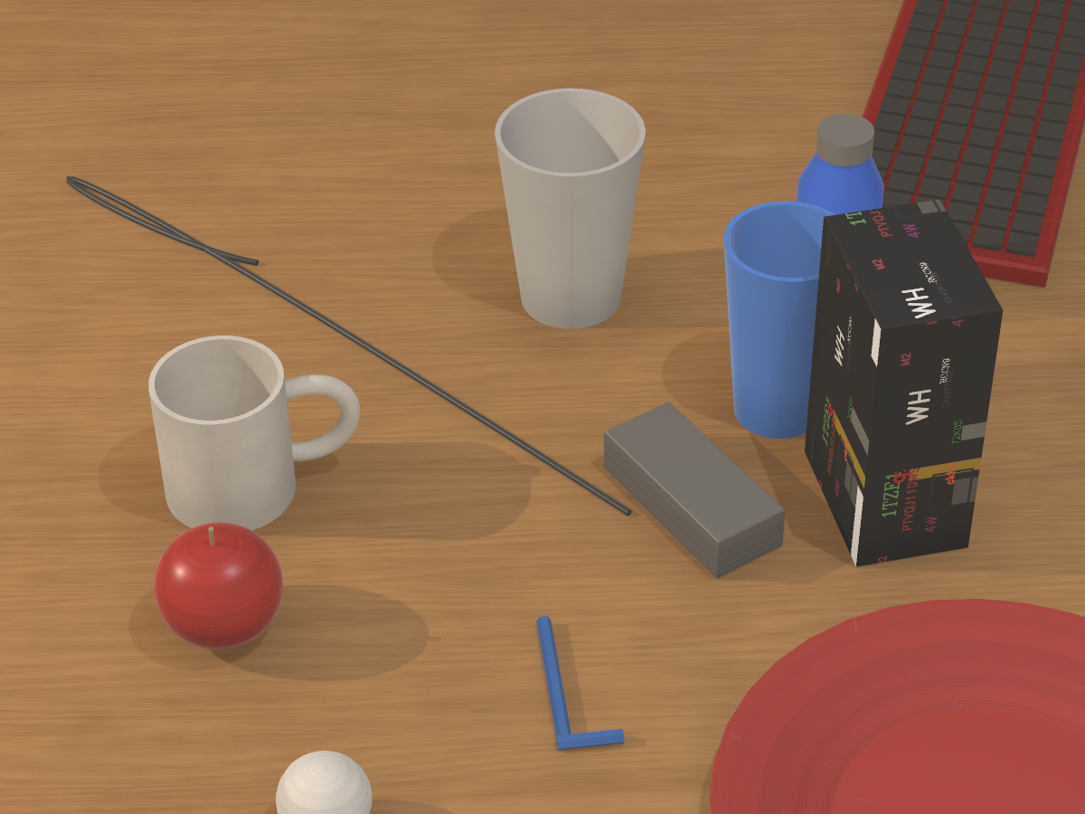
Looking through the camera, the block at pixel (693, 489) is about 1.23m away.
The camera's distance to the box at pixel (900, 380) comes out to 1.15m.
Between the cup at pixel (773, 313) and point (163, 38), the one closer to the camera is the cup at pixel (773, 313).
From the lens, point (208, 598) is about 1.15m away.
From the lens, point (51, 368) is about 1.35m away.
The Euclidean distance from the cup at pixel (773, 313) to point (51, 368) measures 0.40m.
As far as I can tell, point (508, 683) is 1.17m from the camera.
Point (536, 592) appears at a camera distance of 1.22m.
